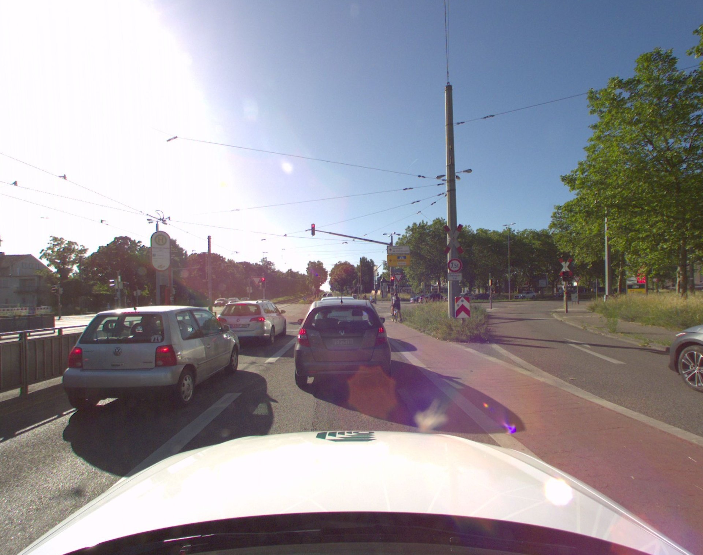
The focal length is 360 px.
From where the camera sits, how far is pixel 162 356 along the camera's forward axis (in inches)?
187

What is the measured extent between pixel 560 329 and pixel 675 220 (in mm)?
10602

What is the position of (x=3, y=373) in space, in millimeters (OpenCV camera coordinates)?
(-5162, 1397, 5038)

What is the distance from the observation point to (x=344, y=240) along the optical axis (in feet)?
81.4

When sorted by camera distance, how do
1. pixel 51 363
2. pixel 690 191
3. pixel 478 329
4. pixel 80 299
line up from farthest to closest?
pixel 80 299 → pixel 690 191 → pixel 478 329 → pixel 51 363

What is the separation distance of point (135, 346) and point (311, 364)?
8.41 feet

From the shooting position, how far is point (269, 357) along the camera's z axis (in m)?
9.07

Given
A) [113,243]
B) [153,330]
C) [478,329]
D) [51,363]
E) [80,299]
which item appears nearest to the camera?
[153,330]

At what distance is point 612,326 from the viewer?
1375 cm

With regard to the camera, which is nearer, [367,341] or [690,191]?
[367,341]

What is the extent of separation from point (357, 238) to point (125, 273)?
178 ft

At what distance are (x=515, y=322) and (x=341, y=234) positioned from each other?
1432 centimetres

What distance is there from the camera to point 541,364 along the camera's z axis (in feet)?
26.3

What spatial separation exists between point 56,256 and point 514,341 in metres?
73.8

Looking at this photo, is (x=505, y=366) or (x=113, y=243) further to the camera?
(x=113, y=243)

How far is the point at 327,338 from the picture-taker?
5.60 meters

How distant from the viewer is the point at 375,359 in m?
5.77

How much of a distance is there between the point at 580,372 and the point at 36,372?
9.87m

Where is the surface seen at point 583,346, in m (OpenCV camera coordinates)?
(6.94, 2.05, 10.82)

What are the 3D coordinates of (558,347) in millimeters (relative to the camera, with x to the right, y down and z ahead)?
(6089, 2056, 10604)

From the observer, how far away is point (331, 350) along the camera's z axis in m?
5.75

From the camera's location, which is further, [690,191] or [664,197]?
[664,197]

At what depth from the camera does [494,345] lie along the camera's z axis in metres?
11.0
